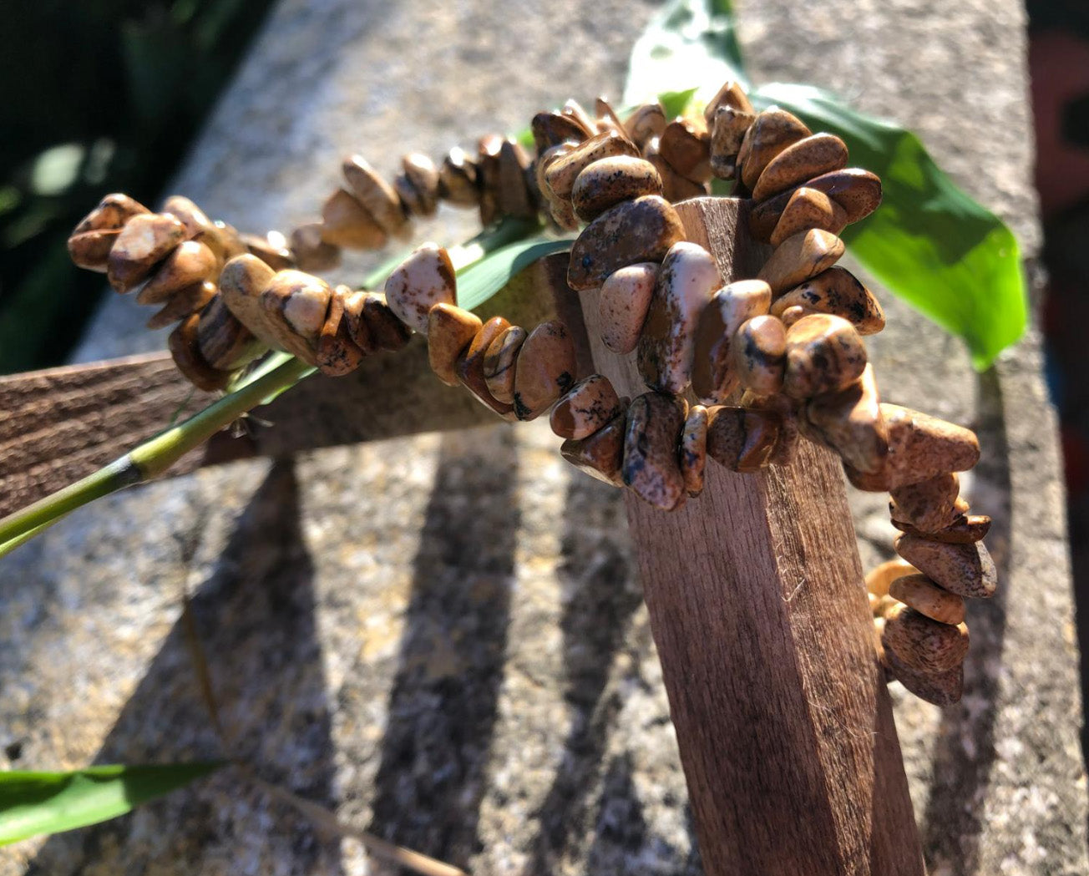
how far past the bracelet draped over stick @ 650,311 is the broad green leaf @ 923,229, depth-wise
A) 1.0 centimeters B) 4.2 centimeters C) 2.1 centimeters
B
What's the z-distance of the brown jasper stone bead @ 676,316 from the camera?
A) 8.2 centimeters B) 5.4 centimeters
A
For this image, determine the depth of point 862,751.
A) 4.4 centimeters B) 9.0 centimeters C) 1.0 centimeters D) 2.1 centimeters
B
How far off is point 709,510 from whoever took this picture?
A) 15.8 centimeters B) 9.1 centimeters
B
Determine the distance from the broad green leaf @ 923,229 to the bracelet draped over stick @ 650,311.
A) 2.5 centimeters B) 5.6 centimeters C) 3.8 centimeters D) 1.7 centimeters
B
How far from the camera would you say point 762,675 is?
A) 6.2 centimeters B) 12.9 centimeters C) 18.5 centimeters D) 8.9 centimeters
D
